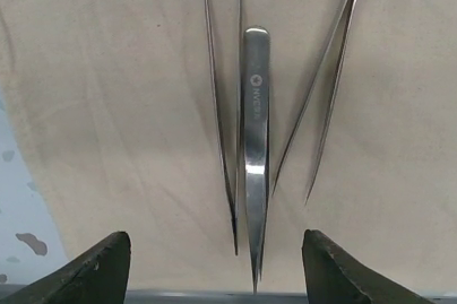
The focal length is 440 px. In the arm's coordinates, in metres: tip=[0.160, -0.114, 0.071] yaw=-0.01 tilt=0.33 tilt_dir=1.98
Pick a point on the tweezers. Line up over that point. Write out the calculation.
Tweezers: at (255, 138)
Going straight down, the gripper lands at: (239, 153)
Offset right in the image ≈ 0.007 m
Offset up in the image ≈ 0.009 m
Image right, in the arm's axes = (cos(yaw), sin(yaw)) = (cos(-0.01), sin(-0.01)) = (1.000, -0.010)
Image up, in the arm's axes = (-sin(yaw), cos(yaw)) = (0.010, 1.000)
Move = offset right * image right + offset up * image up = 0.007 * (1.000, -0.010) + 0.009 * (0.010, 1.000) = (0.007, 0.009) m
New position = tip + move = (0.160, -0.114) + (0.007, 0.009) = (0.167, -0.105) m
Distance to move = sqrt(0.007^2 + 0.009^2) = 0.011 m
Already lined up (within 0.02 m)? 0.011 < 0.02, so yes
